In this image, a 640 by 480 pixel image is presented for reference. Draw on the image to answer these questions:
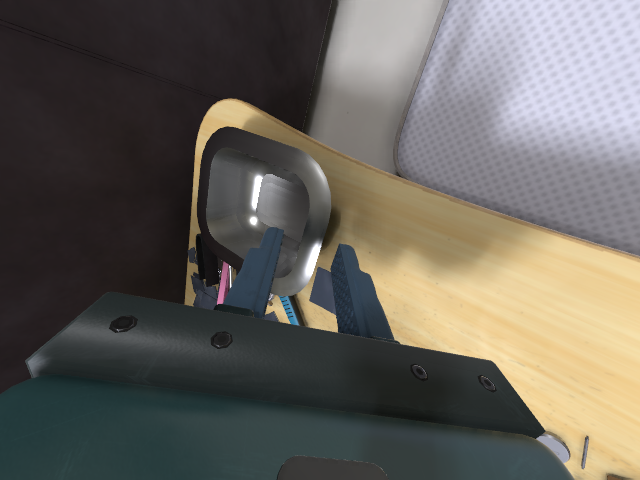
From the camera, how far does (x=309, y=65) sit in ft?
1.35

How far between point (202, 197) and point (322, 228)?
122mm

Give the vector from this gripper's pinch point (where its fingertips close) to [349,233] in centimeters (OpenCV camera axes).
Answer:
(3.1, -1.1, 3.8)

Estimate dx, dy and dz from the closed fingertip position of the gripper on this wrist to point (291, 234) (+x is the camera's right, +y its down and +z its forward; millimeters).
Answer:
(-19, -11, 66)

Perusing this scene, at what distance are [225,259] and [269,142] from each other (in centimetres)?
10.7

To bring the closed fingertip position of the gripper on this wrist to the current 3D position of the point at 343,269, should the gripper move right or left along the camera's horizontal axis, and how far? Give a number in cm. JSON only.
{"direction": "right", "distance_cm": 2.0}

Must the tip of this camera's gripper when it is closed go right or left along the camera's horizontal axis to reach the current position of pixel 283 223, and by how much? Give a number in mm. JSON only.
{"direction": "left", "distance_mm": 27}

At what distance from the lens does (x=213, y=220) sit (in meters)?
0.21

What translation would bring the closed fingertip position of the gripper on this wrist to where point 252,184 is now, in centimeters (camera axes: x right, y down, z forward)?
(-5.7, -5.9, 7.5)

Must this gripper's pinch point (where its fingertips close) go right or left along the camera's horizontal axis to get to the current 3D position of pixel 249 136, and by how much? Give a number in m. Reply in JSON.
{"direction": "left", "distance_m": 0.042}

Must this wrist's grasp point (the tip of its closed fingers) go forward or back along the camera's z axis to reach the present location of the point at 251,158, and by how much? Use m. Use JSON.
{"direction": "forward", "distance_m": 0.053}

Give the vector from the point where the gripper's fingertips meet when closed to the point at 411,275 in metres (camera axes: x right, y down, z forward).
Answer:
(0.074, 0.020, 0.019)

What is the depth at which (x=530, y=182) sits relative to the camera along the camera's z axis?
295mm

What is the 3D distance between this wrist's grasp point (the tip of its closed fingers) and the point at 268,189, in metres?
0.10

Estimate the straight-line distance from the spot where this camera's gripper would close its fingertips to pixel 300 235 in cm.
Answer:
6.3

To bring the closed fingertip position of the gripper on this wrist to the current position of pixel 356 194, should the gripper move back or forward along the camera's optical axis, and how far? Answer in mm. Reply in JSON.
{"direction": "forward", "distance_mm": 29}

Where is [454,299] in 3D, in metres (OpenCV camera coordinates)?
(0.091, 0.040, 0.160)

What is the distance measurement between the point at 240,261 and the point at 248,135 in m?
0.10

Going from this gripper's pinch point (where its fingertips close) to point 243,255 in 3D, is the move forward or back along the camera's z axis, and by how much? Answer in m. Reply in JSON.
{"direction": "forward", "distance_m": 0.046}

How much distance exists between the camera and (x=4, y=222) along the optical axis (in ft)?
0.66
